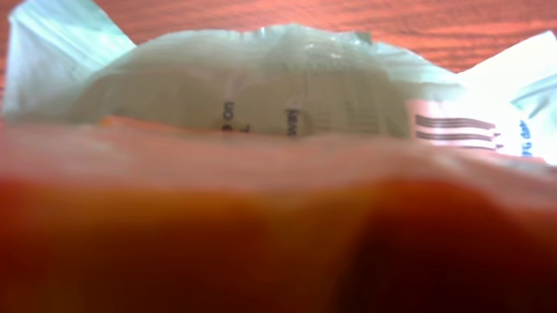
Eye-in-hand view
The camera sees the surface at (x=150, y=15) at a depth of 7 inches.
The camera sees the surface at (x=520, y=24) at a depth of 8 inches.
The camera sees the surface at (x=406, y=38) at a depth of 7 inches.
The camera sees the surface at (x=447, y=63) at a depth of 8 inches.
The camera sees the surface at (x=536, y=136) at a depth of 7 inches.
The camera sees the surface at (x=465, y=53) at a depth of 8 inches.
